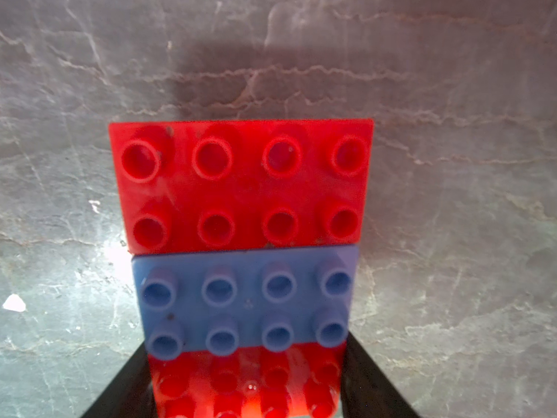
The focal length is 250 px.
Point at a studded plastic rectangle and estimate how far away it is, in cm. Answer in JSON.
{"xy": [221, 184], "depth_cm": 6.2}
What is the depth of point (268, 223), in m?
0.066
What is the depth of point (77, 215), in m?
0.100
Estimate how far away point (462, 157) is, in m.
0.106
